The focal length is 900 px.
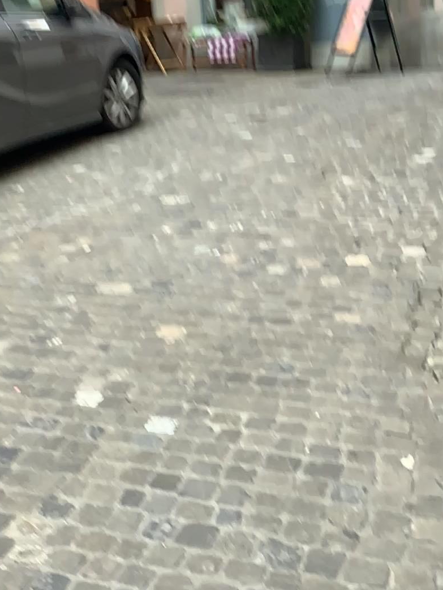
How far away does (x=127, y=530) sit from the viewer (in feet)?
7.56

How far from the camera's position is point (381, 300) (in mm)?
3769

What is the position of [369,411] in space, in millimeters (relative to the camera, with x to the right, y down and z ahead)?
(466, 368, 2882)

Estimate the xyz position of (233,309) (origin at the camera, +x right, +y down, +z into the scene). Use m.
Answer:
(0.05, 0.06, 3.72)

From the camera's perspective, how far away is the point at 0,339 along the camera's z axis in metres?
3.49

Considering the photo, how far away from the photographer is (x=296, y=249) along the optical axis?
4443 mm

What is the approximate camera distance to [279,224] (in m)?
4.87

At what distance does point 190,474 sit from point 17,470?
51 cm

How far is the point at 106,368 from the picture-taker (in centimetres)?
321

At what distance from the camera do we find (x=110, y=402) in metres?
2.96

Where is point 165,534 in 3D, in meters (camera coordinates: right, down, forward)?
(-0.14, 0.61, 2.28)

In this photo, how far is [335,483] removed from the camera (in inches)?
98.3

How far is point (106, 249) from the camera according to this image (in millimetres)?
4578
